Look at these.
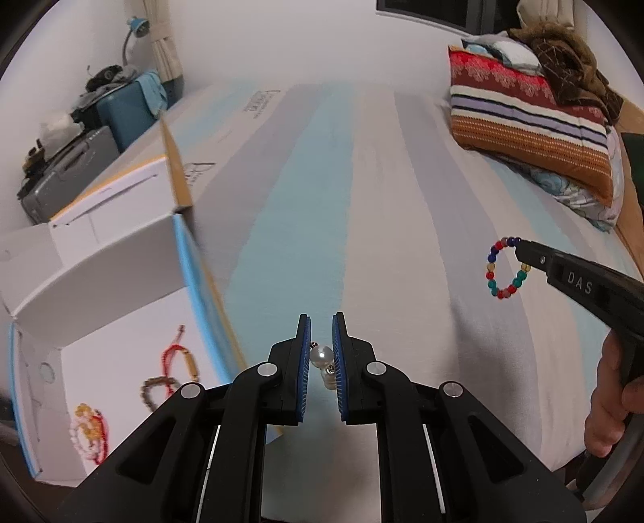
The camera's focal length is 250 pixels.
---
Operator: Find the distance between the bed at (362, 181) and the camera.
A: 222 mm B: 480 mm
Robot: B
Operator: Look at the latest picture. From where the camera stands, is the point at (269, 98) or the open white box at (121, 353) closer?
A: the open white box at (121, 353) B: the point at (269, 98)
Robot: A
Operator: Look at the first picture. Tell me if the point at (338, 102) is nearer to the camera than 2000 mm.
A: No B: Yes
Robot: B
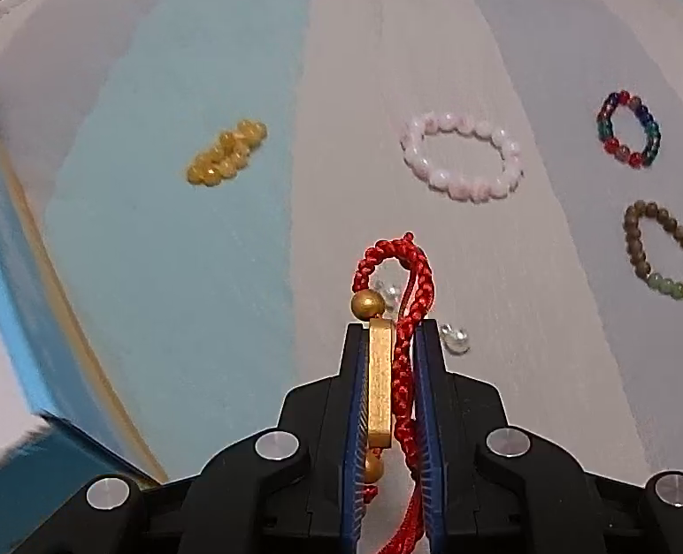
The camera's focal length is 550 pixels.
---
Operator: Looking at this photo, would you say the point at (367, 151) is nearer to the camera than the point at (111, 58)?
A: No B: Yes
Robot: B
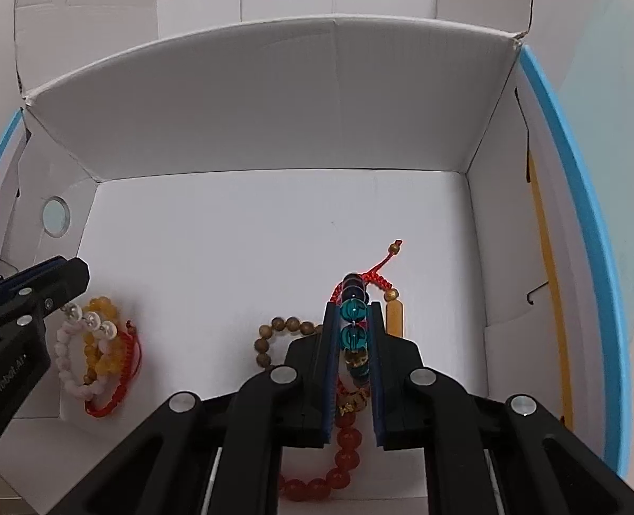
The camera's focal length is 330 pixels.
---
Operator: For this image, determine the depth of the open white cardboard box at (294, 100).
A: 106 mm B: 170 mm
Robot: B
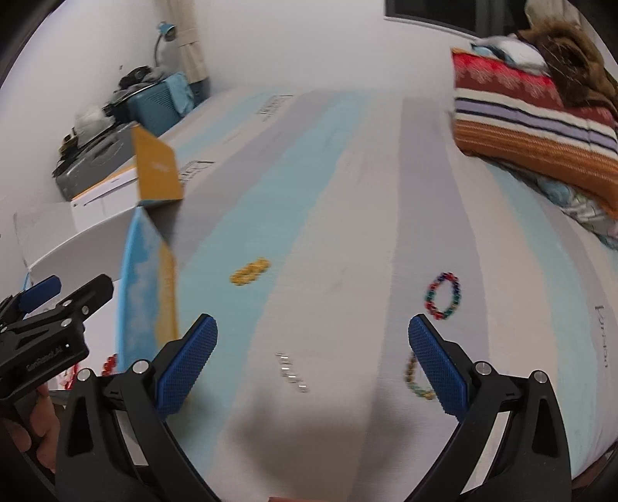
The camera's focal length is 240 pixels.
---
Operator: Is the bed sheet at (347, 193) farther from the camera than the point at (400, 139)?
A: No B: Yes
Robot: A
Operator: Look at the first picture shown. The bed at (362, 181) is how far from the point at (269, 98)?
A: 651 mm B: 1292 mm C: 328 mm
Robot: A
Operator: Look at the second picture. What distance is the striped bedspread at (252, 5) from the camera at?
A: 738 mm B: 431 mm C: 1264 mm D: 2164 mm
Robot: B
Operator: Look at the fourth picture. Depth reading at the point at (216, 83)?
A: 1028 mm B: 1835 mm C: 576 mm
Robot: A
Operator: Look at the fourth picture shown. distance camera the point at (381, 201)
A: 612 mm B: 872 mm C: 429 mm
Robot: C
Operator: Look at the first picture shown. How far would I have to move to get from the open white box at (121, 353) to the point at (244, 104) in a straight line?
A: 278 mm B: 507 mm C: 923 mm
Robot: C
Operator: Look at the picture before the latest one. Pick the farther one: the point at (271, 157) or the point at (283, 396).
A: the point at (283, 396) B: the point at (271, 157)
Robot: B
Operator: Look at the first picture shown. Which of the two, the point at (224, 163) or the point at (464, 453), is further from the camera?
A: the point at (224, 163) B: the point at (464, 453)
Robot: A
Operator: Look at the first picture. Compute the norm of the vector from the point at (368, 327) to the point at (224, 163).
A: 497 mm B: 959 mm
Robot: A
